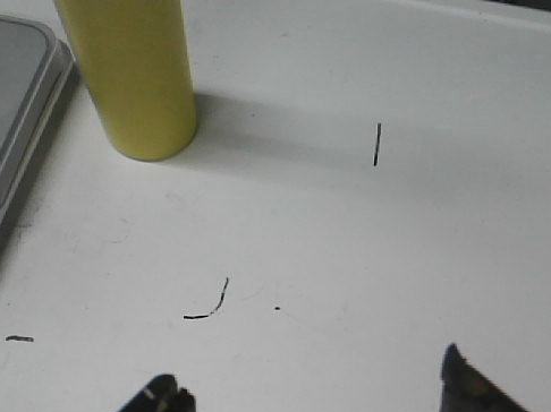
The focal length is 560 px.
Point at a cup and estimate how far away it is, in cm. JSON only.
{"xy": [127, 42], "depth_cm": 28.7}
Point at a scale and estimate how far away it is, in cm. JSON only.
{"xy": [8, 67], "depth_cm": 35.7}
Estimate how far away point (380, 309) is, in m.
0.35
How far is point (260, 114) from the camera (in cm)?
40.6
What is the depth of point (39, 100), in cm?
35.7
